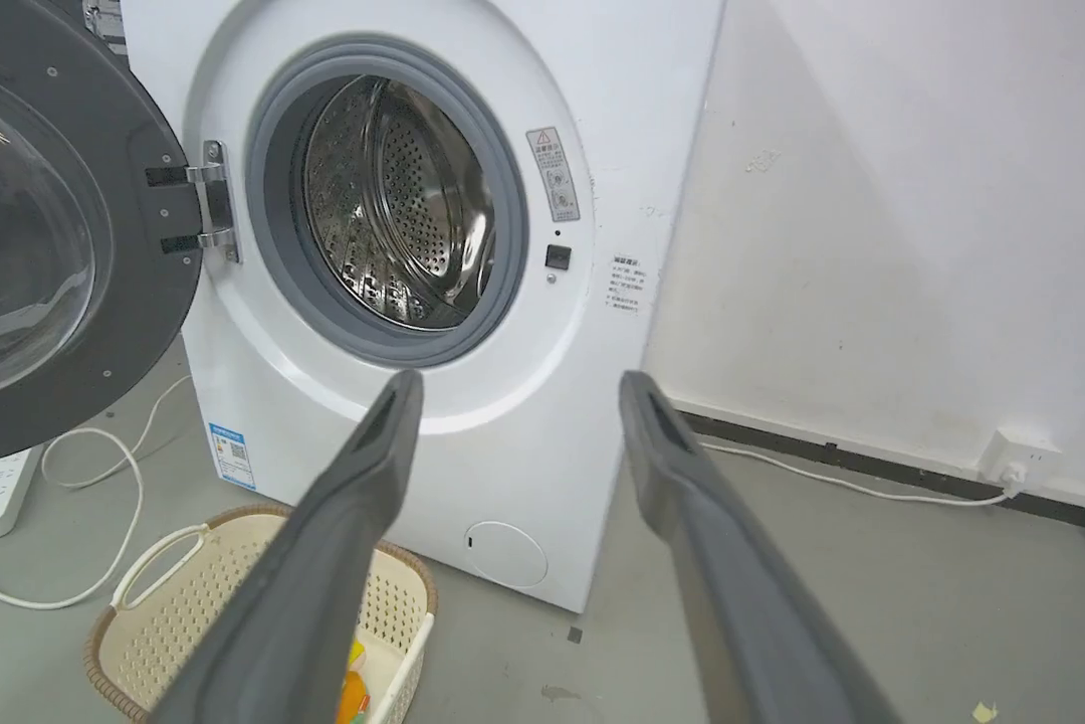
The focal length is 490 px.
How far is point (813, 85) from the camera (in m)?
0.75
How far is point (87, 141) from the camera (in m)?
0.45
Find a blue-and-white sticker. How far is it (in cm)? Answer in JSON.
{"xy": [232, 454], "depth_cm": 74.9}
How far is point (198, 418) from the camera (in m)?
0.98
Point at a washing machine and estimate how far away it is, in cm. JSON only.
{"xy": [572, 79], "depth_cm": 38.3}
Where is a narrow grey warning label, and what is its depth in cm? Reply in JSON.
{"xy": [555, 173], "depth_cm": 43.4}
